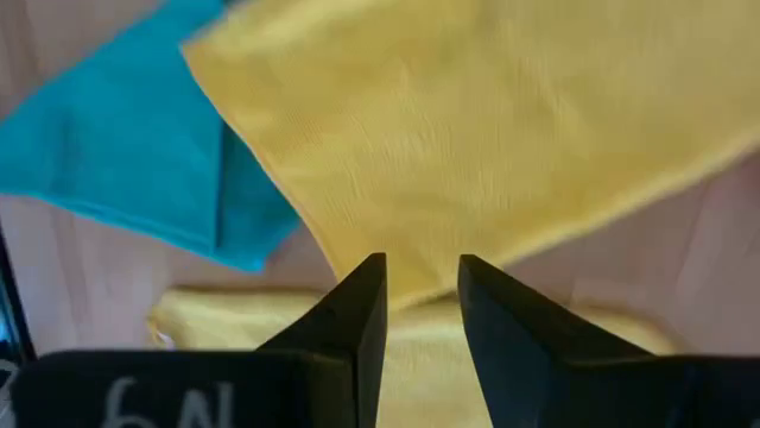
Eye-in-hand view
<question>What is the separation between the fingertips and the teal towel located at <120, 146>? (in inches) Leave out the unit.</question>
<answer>10.0</answer>
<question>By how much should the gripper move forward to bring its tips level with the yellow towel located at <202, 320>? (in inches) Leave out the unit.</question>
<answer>5.8</answer>
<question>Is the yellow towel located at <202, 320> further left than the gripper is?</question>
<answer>yep</answer>
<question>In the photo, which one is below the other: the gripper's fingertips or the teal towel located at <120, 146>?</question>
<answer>the gripper's fingertips</answer>
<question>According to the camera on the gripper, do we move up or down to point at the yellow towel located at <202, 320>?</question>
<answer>down</answer>
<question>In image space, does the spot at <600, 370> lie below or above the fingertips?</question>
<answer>below</answer>
